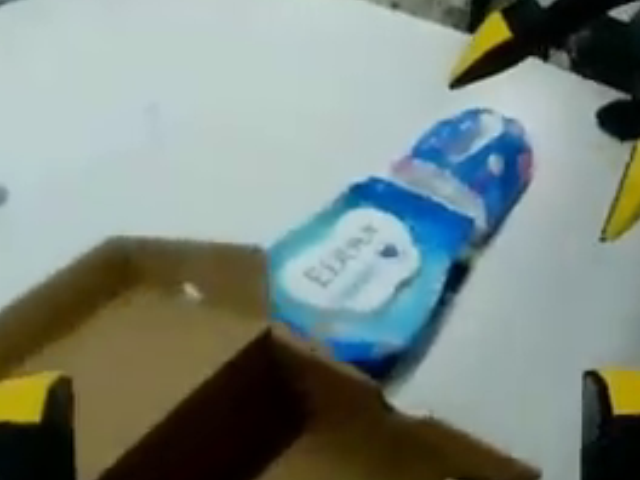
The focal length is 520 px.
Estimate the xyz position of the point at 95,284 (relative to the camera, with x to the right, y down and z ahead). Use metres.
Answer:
(-0.157, 0.036, 0.338)

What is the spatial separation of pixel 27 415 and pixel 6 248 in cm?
37.3

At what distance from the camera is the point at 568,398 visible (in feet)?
1.050

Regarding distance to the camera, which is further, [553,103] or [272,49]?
[272,49]

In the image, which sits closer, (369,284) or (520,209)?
(369,284)

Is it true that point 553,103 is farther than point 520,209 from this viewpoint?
Yes

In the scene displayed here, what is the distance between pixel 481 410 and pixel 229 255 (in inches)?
7.55

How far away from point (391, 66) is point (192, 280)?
1.540ft

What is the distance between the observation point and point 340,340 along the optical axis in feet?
1.023

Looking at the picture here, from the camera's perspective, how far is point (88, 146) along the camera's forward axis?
19.48 inches

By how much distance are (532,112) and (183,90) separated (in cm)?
43.5

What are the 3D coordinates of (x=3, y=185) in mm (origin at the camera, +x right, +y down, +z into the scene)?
(-316, -42, 440)

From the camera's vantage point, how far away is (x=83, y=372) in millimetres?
273

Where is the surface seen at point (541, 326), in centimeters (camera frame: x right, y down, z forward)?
(16.9, 7.1, 36.6)

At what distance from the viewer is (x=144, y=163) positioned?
1.580 feet

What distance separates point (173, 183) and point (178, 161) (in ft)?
0.115

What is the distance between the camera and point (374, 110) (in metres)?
0.572

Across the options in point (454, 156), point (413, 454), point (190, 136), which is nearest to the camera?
point (413, 454)

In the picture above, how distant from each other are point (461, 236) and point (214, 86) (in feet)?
1.194

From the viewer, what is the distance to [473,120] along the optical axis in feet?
1.525

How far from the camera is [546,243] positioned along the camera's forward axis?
0.429 metres

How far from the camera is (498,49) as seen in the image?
247 mm

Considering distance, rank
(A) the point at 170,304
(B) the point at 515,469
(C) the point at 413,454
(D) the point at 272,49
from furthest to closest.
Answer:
(D) the point at 272,49
(A) the point at 170,304
(C) the point at 413,454
(B) the point at 515,469
